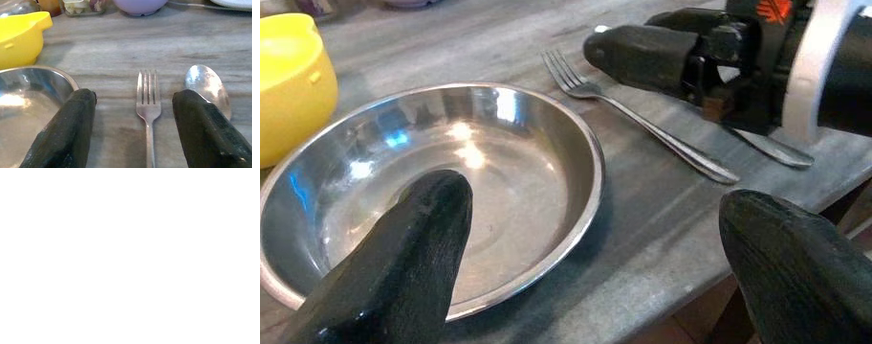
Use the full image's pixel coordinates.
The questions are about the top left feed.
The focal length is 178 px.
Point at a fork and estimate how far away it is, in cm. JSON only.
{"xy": [149, 104], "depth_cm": 16.8}
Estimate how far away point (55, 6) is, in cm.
40.6
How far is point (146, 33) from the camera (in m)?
0.292
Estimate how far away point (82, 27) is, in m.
0.344
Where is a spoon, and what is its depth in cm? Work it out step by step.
Position in the image: (207, 87)
Edges: (188, 70), (229, 101)
Size in the image = √((229 - 188)² + (101 - 70)²) = 51 px
True size ≈ 4.8 cm
Depth = focal length × true size / size in the image = 178 × 4.8 / 51 = 16.8 cm
